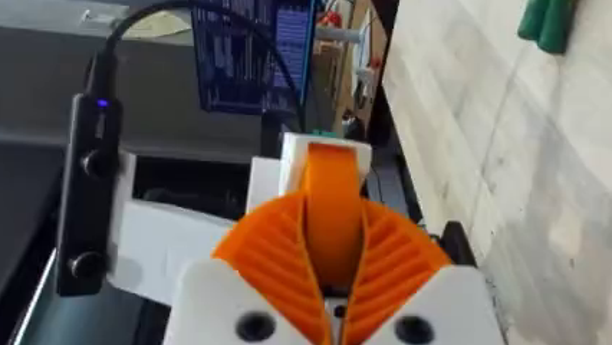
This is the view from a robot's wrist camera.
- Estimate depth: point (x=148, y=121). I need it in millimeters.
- 3079 millimeters
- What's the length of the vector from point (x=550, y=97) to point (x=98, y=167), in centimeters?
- 30.5 centimeters
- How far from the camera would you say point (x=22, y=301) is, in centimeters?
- 304.0 centimeters
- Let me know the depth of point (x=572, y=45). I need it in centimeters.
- 34.5 centimeters
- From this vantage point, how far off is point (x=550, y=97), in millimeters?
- 365 millimeters
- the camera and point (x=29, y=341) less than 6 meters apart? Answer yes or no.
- yes
